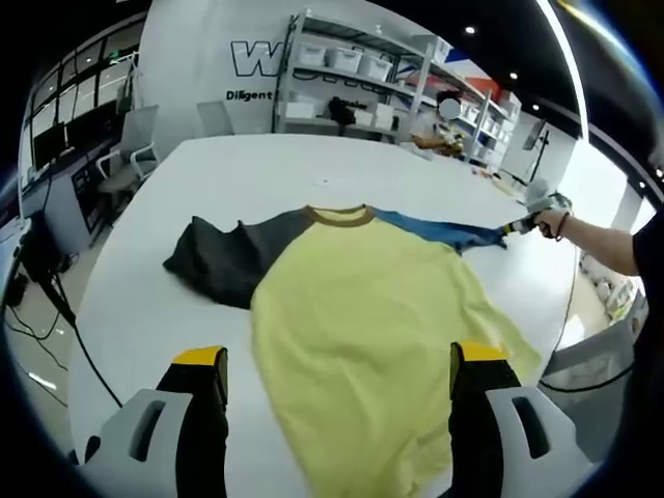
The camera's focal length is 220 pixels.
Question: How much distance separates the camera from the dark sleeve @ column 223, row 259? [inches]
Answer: 9.5in

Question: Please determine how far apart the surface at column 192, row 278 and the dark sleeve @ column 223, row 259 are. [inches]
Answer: 1.8in

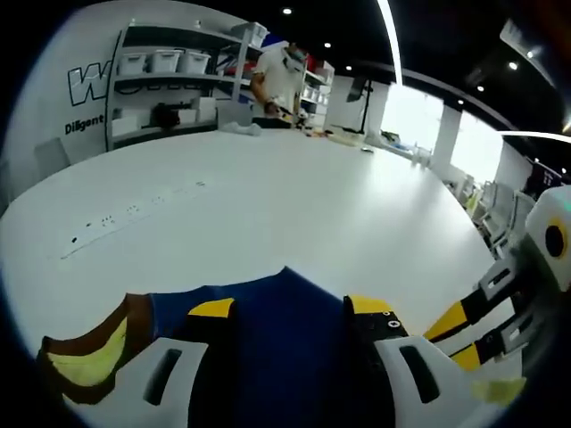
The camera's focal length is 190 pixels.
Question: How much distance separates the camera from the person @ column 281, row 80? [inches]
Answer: 45.7in

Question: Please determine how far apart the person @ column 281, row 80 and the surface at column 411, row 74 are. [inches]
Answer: 181.3in

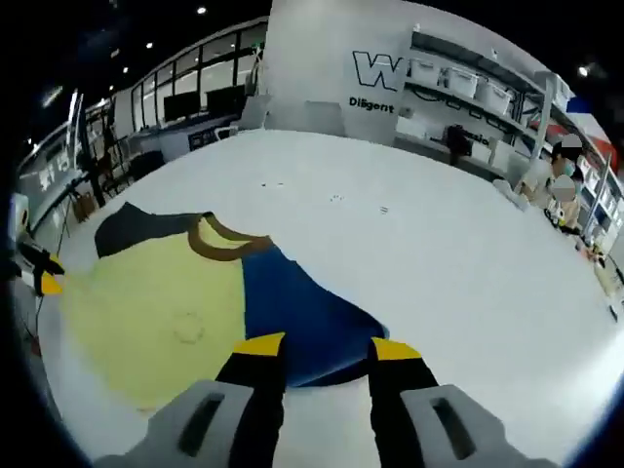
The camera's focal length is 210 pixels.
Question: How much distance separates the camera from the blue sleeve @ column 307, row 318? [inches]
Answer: 6.2in

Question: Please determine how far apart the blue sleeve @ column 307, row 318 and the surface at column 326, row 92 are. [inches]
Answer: 102.5in

